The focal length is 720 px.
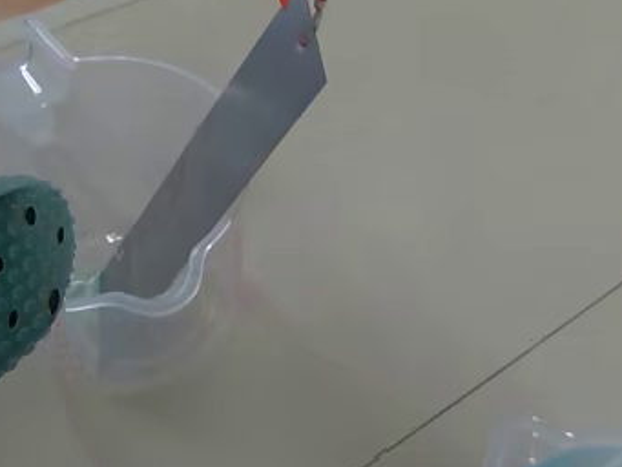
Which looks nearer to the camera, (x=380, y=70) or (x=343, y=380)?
(x=343, y=380)

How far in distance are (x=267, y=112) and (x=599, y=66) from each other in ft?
0.747

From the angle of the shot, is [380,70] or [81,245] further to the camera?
[380,70]

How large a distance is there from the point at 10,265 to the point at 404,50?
0.918ft

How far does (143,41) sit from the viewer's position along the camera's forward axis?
13.85 inches

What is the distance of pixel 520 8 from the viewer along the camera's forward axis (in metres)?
0.368

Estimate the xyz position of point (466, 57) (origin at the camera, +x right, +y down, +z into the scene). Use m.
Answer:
(0.078, -0.089, 0.349)

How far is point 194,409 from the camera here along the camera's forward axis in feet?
0.862

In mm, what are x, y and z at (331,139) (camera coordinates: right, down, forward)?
(10, -43, 324)

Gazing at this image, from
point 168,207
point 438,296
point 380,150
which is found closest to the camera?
point 168,207

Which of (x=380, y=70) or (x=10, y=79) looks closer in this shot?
(x=10, y=79)

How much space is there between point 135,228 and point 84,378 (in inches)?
2.20

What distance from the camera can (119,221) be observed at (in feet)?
0.974

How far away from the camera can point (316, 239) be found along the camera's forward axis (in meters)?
0.298

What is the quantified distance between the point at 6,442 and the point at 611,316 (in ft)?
0.732

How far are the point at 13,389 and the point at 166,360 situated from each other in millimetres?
53

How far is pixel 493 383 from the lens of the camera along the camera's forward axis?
0.262 m

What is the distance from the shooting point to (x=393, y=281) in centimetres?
28.7

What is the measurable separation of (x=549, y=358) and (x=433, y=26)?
184 mm

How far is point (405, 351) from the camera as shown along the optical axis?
0.270 metres

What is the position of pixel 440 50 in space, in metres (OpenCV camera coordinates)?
(0.065, -0.093, 0.353)

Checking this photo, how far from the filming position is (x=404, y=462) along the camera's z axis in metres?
0.249

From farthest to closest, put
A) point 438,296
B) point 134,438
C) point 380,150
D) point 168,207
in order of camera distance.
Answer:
point 380,150
point 438,296
point 134,438
point 168,207
